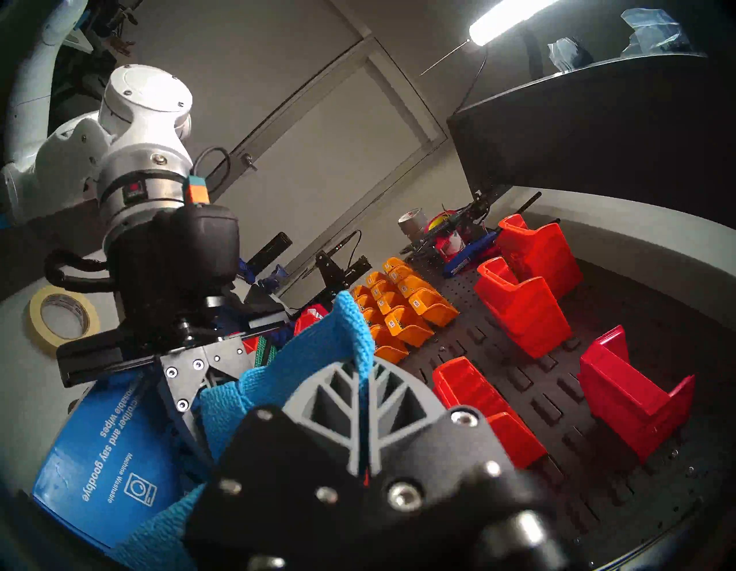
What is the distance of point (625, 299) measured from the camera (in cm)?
39.3

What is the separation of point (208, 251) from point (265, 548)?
0.398 ft

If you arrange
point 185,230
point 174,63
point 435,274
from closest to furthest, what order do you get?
point 185,230
point 435,274
point 174,63

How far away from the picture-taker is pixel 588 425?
1.023 feet

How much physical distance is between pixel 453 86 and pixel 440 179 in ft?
3.00

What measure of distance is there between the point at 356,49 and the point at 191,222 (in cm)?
268.2

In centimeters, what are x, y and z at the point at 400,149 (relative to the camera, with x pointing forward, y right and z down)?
(239.3, 32.9, -116.7)

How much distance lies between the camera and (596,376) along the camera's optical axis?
245 mm

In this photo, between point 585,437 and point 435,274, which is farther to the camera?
point 435,274

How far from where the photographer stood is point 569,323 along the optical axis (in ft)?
1.44

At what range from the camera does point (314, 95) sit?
213.5 centimetres

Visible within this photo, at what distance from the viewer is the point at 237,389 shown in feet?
0.49

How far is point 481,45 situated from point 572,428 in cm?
100.9

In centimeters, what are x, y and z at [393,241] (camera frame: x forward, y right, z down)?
(202.2, 21.7, -30.3)

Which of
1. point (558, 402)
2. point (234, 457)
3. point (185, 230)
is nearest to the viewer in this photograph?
point (234, 457)

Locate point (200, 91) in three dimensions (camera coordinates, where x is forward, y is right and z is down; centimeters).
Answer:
(198.5, -131.5, -154.4)

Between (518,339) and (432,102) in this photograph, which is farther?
(432,102)

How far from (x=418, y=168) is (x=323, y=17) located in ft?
4.89

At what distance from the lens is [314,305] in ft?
2.97

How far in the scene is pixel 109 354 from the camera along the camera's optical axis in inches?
4.85

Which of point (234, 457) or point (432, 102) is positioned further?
point (432, 102)

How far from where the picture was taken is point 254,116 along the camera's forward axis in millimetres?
2128

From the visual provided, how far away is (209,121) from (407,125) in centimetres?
165.8
